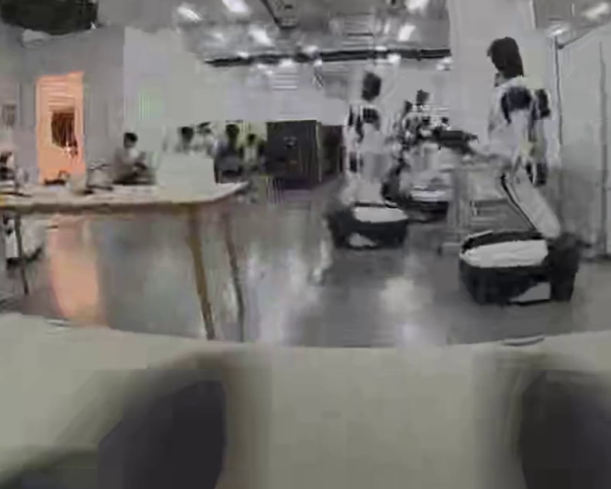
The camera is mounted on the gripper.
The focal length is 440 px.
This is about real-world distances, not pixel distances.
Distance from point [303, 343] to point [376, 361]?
I'd say 119.7 cm.
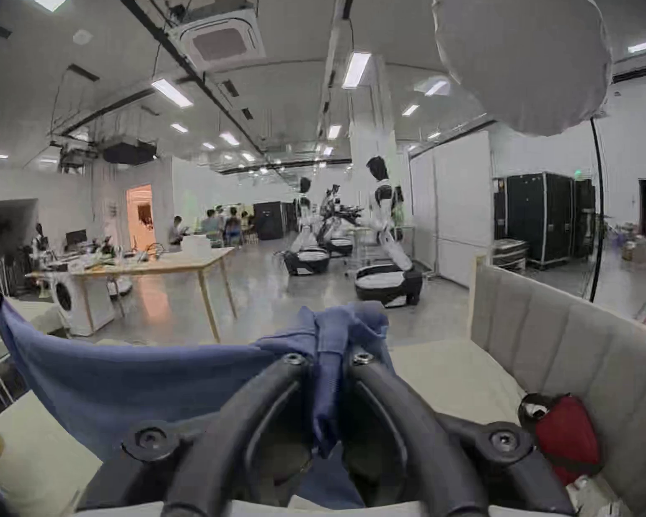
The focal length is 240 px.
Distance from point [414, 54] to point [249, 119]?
I'd say 627.5 cm.
